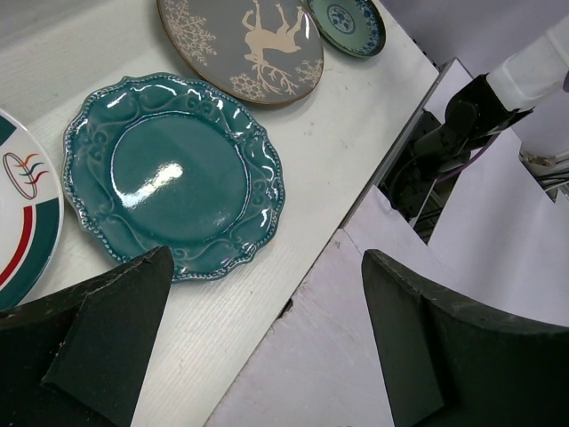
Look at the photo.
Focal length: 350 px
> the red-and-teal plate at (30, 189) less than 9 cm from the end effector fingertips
nope
